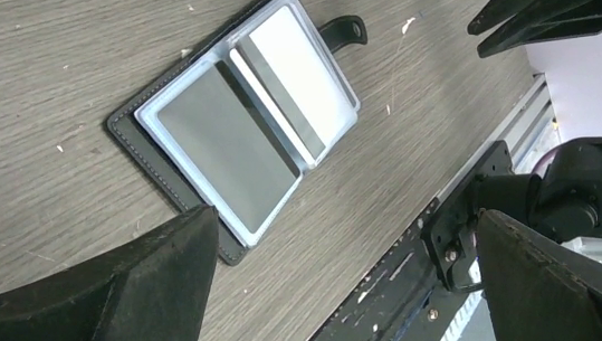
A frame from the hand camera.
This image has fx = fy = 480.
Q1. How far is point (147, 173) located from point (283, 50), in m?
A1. 0.108 metres

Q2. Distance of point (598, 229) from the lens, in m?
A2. 0.371 metres

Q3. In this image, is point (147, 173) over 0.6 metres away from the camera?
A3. No

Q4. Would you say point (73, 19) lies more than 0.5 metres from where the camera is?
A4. No

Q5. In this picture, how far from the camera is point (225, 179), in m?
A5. 0.267 metres

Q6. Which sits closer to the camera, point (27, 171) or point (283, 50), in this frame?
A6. Point (27, 171)

